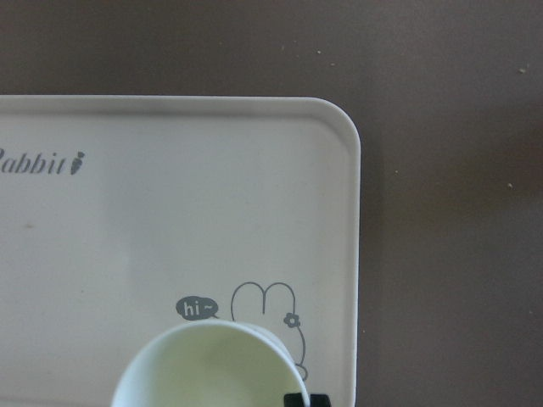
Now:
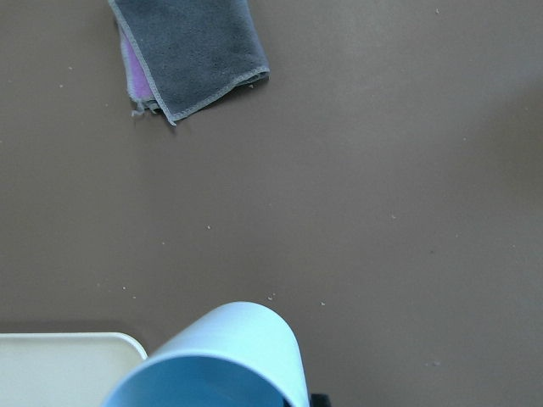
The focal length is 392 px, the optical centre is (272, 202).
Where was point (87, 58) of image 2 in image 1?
out of view
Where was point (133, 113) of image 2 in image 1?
out of view
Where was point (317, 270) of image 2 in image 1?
out of view
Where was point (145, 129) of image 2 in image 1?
out of view
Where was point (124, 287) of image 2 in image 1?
[317, 52]
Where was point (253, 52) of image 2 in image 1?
out of view
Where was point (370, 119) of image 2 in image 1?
out of view
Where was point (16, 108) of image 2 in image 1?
out of view
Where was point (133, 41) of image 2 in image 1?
out of view
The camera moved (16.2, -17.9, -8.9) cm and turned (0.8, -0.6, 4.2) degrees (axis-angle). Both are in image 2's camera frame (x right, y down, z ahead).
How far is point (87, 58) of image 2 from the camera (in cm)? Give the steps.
Match in image 1: out of view, so can't triangulate
Estimated depth ≈ 38.2 cm
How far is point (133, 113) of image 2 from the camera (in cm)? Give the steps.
Match in image 1: out of view, so can't triangulate
Estimated depth ≈ 37.2 cm
